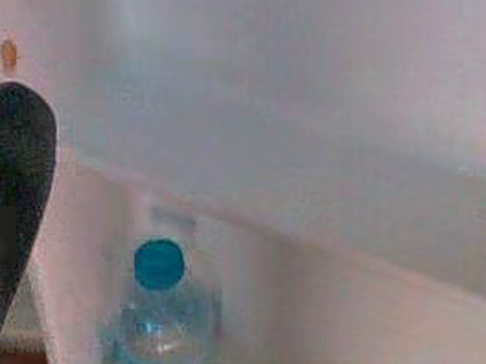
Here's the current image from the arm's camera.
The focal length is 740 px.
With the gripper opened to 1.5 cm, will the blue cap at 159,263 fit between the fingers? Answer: No.
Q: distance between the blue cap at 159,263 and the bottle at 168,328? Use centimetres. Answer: 5.2 cm.
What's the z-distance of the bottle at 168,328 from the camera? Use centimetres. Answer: 45.8 cm.
